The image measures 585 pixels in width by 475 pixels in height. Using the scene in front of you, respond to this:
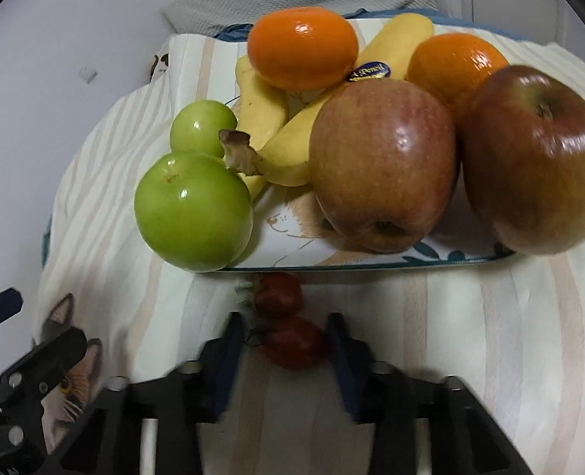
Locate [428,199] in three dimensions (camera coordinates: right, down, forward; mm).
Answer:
(41, -12, 68)

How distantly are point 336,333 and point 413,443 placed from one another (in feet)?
0.191

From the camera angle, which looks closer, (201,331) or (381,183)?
(381,183)

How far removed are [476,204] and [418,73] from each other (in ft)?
0.238

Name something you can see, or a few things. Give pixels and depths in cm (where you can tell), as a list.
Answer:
- red apple (538, 158)
- heaped fruit plate (368, 258): 9.8 cm

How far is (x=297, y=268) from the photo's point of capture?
0.108 metres

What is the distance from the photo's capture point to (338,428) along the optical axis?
86 millimetres

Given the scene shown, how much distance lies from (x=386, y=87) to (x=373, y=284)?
0.082 metres

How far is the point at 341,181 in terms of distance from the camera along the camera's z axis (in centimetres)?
7.6

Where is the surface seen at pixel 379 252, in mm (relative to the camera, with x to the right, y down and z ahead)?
(35, 6, 98)

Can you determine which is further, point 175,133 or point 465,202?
point 175,133

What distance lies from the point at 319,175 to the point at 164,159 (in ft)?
0.215

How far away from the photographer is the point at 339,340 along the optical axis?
9.2 cm

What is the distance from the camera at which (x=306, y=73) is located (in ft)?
0.350

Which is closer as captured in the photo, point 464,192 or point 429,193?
point 429,193

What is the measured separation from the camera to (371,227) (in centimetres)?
8.1

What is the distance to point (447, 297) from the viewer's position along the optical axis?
91mm

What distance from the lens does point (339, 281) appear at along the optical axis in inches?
4.63
